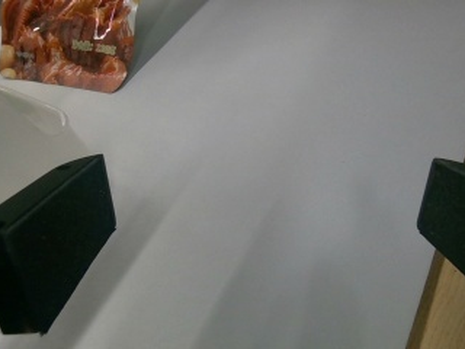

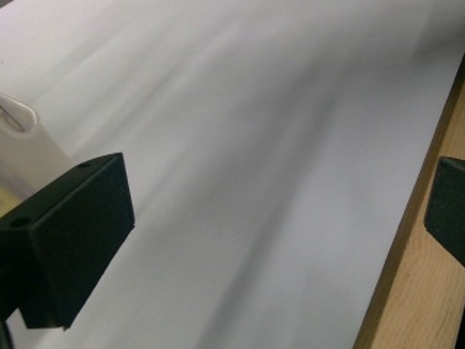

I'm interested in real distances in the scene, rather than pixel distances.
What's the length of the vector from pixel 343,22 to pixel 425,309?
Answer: approx. 21.2cm
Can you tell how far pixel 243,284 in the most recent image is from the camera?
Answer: approx. 13.8cm
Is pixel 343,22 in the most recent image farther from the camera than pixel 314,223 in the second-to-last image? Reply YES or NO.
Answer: YES
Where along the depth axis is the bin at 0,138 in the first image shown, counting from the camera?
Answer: approx. 12.2cm
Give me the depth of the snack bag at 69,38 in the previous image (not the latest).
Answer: approx. 27.7cm
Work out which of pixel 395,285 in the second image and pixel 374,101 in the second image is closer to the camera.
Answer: pixel 395,285 in the second image
